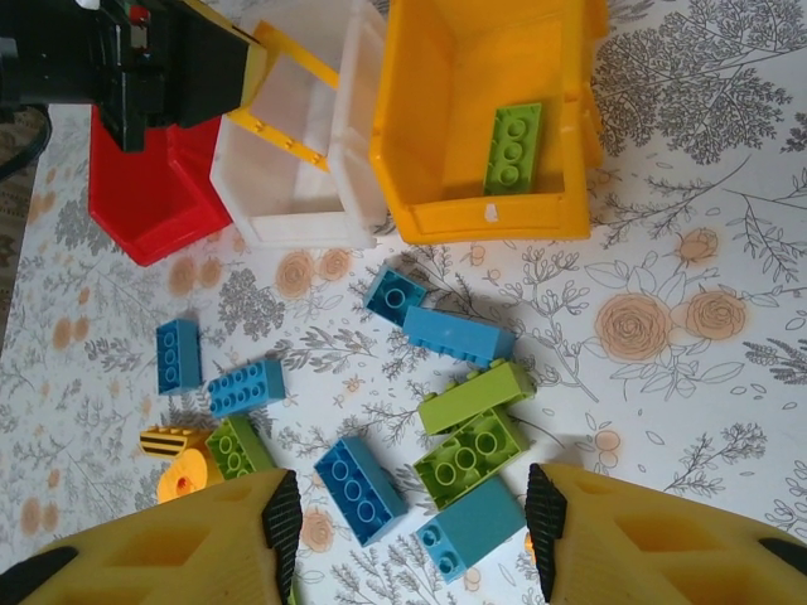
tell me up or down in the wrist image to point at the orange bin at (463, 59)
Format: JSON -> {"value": "up"}
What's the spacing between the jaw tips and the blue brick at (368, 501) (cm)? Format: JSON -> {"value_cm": 24.1}
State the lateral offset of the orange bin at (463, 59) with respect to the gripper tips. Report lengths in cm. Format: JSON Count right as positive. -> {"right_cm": 4.3}
